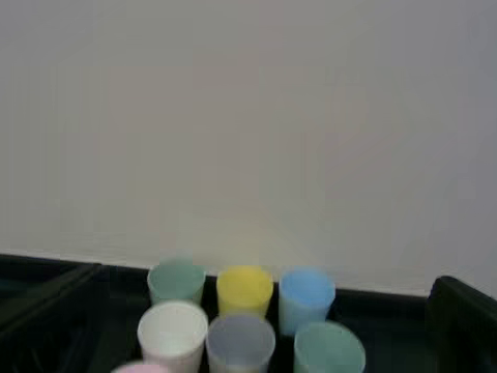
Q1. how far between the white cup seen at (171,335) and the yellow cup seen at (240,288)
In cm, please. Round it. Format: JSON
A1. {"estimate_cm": 11}

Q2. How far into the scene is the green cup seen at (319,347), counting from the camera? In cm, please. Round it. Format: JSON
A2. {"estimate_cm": 38}

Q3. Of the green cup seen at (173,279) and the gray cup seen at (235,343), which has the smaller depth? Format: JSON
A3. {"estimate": "gray cup"}

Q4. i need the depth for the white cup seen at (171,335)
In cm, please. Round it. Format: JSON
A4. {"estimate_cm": 38}

